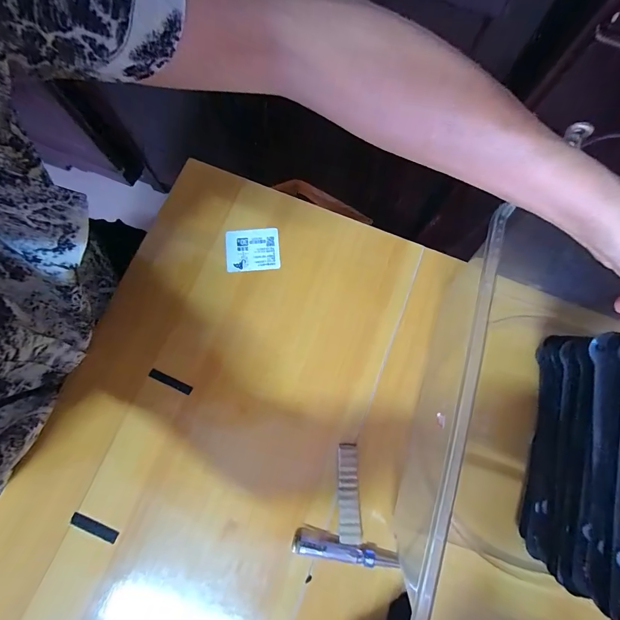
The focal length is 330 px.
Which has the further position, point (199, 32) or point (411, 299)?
point (411, 299)

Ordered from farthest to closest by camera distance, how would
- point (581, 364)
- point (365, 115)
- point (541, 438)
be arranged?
point (541, 438)
point (581, 364)
point (365, 115)

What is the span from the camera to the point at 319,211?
0.391m

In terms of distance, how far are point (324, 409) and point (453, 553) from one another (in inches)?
7.00

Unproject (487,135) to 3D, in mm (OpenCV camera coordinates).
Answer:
(99, -97, 186)

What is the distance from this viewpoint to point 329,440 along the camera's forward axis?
336 millimetres

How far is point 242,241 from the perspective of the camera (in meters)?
0.380

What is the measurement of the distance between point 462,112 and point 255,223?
0.258 meters

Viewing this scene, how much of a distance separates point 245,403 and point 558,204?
1.020ft

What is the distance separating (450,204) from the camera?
49.9cm

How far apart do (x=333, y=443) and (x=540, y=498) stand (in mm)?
201

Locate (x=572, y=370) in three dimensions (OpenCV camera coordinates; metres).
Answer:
(0.240, 0.055, 0.306)

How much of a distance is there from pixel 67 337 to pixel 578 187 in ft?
1.284

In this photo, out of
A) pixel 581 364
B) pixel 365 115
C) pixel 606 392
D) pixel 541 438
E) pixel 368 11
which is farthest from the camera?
pixel 541 438

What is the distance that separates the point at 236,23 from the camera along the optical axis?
0.177 meters

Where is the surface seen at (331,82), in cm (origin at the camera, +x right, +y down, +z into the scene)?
(1.2, -13.1, 19.2)

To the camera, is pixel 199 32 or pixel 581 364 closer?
pixel 199 32

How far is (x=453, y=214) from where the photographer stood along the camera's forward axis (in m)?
0.507

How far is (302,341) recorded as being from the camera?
15.15 inches

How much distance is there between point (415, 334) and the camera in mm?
385

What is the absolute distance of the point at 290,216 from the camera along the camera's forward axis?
0.392m

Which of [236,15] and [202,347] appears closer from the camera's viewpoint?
[236,15]

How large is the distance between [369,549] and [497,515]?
0.433 feet
